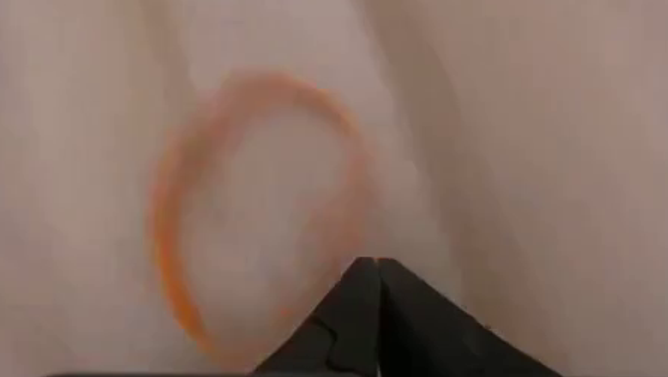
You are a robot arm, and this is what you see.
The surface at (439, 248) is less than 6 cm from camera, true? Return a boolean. False
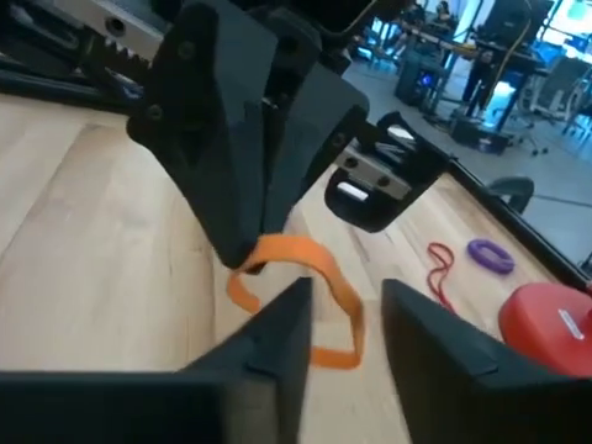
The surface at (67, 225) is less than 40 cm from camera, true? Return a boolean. True
